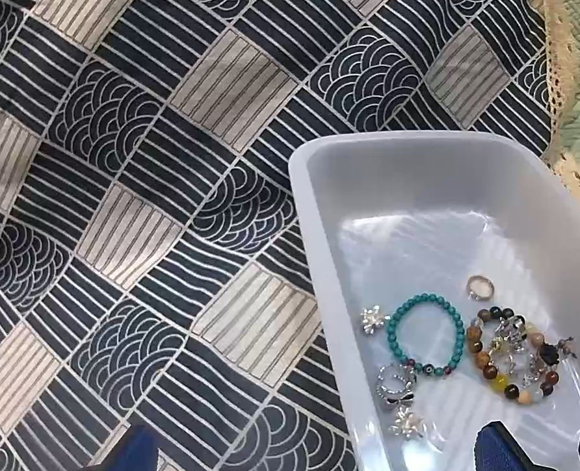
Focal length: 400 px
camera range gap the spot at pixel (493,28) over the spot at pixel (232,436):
3.3 inches
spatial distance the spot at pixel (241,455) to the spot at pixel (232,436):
0.5 inches
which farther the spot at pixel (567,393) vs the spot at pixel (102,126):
The spot at pixel (102,126)
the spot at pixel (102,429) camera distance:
8.4 inches
